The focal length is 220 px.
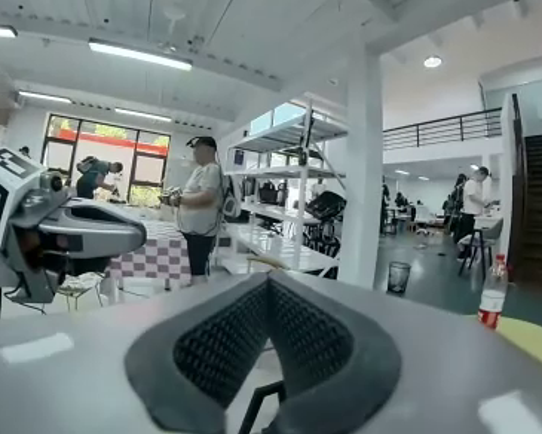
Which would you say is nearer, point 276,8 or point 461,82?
point 276,8

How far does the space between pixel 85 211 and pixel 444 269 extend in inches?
146.09

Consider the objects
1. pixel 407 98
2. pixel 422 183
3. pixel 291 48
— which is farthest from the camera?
pixel 422 183

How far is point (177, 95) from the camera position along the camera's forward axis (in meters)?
3.532

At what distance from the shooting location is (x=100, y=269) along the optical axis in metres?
0.207

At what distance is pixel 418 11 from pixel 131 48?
2635mm

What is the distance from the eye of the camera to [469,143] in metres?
4.734

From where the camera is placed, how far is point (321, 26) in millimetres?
1593

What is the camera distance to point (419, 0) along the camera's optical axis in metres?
1.002

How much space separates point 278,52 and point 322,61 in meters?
0.547

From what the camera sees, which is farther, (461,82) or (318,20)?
(461,82)

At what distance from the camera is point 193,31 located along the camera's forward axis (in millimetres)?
1780

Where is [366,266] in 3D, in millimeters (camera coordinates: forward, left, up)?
(1804, -769, -428)

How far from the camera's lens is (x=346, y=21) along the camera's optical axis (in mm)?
1483

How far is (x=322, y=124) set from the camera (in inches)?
69.90

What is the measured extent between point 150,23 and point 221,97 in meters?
2.002

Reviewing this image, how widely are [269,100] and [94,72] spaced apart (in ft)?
9.699

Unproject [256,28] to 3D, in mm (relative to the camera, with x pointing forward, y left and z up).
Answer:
(1719, 154, 1842)

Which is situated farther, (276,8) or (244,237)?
(244,237)

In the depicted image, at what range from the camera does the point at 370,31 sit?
1.447m

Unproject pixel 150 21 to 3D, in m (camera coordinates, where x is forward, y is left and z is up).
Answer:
(1.565, 1.277, 1.921)

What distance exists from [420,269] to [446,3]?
302.2cm

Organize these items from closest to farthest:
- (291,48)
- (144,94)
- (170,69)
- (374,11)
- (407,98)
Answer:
(374,11)
(291,48)
(170,69)
(144,94)
(407,98)
